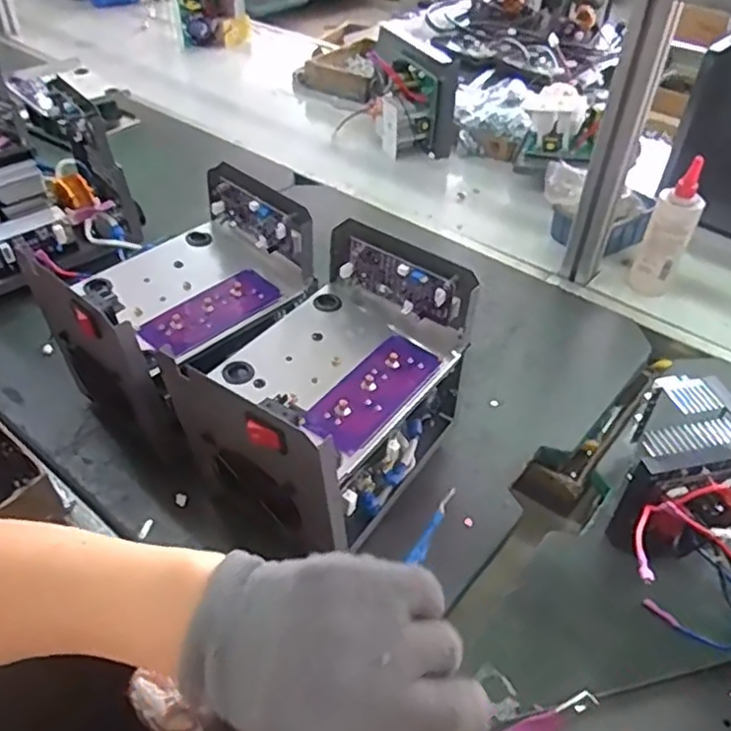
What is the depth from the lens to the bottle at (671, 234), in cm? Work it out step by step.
Edge pixels: (701, 155), (644, 295)
True size across the line of sight ≈ 19.0 cm
Size in pixels = √((701 - 644)² + (295 - 155)²) = 151 px
Focal length ≈ 660 px
Depth = focal length · true size / size in pixels = 660 · 19.0 / 151 = 83.0 cm
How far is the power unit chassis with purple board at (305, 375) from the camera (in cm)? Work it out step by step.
Edge pixels: (406, 241), (214, 487)
True size across the line of sight ≈ 27.4 cm
Size in pixels = √((406 - 214)² + (487 - 241)²) = 312 px
Depth = focal length · true size / size in pixels = 660 · 27.4 / 312 = 58.0 cm
